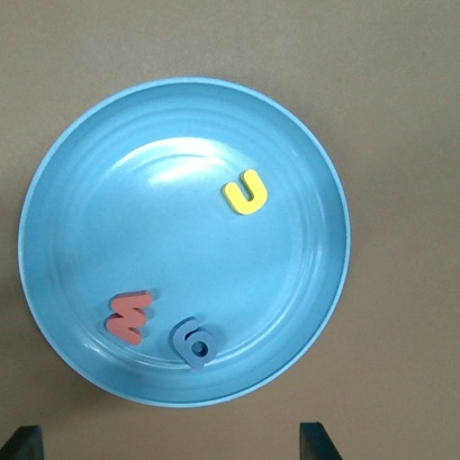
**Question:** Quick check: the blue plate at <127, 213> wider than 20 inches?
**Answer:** no

